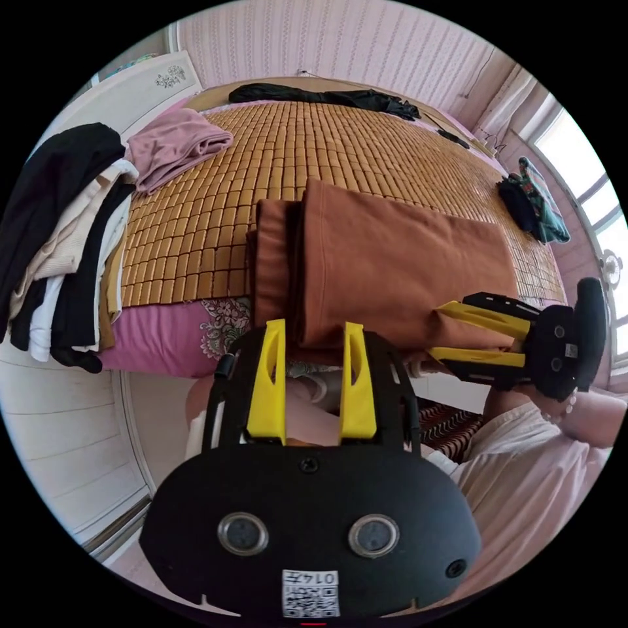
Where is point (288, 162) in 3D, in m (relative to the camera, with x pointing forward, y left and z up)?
(0.357, 0.070, 0.392)

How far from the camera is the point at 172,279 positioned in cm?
27.5

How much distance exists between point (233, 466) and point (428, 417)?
59.4cm

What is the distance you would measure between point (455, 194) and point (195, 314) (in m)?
0.805

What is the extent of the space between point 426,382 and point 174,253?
4.141ft

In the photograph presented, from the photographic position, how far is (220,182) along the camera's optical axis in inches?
12.85

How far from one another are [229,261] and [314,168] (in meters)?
0.313

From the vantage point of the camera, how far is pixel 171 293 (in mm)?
270

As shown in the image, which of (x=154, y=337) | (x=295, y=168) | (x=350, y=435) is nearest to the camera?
(x=350, y=435)

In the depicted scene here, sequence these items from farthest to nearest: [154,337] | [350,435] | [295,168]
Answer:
[295,168], [154,337], [350,435]

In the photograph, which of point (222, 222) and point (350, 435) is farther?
point (222, 222)

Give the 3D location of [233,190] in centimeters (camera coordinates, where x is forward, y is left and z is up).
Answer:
(31.8, 18.2, 28.0)

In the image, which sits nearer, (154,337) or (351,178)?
(154,337)

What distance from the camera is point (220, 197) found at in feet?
1.021

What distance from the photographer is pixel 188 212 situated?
0.301m

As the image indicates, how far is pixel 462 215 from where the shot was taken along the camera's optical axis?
1.310 feet

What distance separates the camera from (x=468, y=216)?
0.402m

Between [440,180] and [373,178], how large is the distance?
30.6 cm

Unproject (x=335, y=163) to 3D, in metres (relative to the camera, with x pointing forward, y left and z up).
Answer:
(0.373, -0.050, 0.404)

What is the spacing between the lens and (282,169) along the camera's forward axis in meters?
0.352

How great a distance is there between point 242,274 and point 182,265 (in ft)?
0.419

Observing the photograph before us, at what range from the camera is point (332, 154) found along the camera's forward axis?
0.383 m
